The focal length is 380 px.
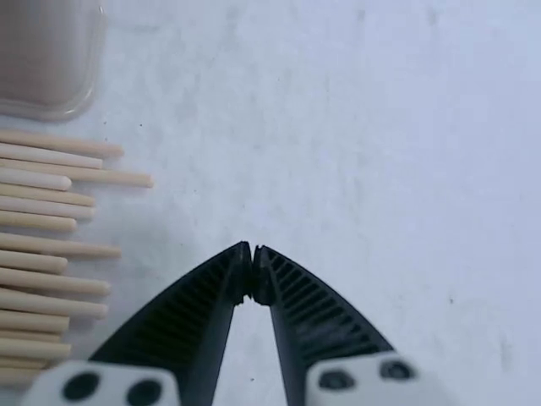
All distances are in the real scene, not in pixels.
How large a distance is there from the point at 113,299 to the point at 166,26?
137 mm

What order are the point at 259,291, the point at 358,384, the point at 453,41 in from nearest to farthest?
the point at 358,384, the point at 259,291, the point at 453,41

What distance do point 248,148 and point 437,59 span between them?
15.8cm

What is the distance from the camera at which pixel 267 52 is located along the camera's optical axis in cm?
21.3

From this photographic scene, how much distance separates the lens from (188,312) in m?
0.097

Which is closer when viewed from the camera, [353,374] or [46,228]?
[353,374]

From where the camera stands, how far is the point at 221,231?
17.1cm

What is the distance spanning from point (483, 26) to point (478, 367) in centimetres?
24.6

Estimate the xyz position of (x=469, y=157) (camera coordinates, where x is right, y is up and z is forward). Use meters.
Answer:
(0.118, 0.028, 0.239)

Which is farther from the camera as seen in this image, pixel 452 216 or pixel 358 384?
pixel 452 216

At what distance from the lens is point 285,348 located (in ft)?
0.301

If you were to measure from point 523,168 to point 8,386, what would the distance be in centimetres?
29.6

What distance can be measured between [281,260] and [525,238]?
18.5 cm

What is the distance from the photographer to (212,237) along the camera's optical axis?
6.63 inches

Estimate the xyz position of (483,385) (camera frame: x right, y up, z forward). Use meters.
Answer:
(0.101, -0.090, 0.190)

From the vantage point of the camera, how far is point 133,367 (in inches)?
3.11

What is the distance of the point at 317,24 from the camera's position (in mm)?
234

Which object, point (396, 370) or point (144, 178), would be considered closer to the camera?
point (396, 370)

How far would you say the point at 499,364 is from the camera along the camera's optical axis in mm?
197

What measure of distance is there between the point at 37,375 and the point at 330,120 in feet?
0.569

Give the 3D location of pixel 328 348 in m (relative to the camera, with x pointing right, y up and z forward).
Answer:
(0.011, -0.033, 0.086)

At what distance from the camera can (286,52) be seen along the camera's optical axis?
0.218 metres

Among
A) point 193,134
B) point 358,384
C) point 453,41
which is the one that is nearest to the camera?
point 358,384
